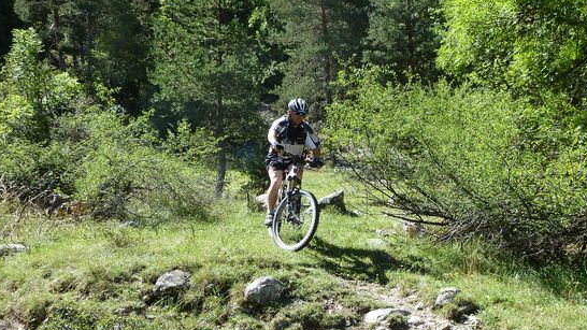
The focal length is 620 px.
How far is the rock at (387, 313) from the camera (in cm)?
465.0
